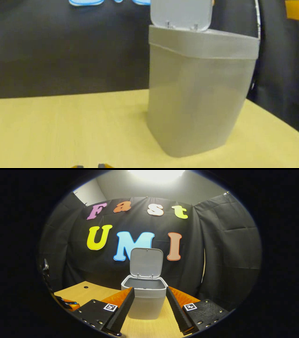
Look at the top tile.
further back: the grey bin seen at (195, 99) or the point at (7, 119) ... The point at (7, 119)
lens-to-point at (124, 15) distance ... 703 millimetres
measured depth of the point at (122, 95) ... 733 millimetres
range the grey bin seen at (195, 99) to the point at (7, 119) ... 551 millimetres
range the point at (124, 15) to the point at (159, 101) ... 446 millimetres
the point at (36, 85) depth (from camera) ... 656 millimetres
